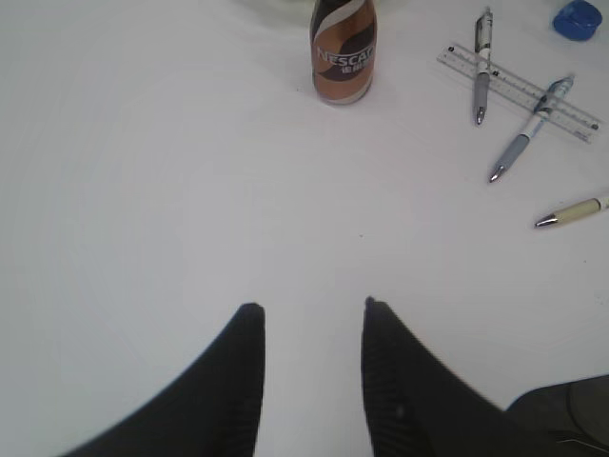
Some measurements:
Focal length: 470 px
Question: Where along the depth axis is pixel x=298, y=43, counting from the camera? Give it in mm. Answer in JSON.
Answer: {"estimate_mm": 496}

Question: Checking: how far is pixel x=513, y=280 from my camera right now? Give it in mm. Answer in JSON.
Answer: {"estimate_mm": 378}

Question: the camera and pixel x=108, y=377 less than 470 millimeters apart? Answer in JSON.
Answer: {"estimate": true}

Question: How far does pixel x=149, y=138 lie from the point of view of this shot? Give it in mm. Answer in JSON.
Answer: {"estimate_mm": 454}

Question: Judge whether pixel x=564, y=354 lies more than 170 millimeters away from the camera. Answer in JSON.
Answer: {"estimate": true}

Question: Pixel x=195, y=316 — depth? Give it in mm. Answer in JSON.
Answer: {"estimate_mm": 379}

Question: Quick check: how far is pixel x=298, y=43 from pixel x=195, y=316? Give it in mm. Answer in JSON.
Answer: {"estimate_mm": 299}

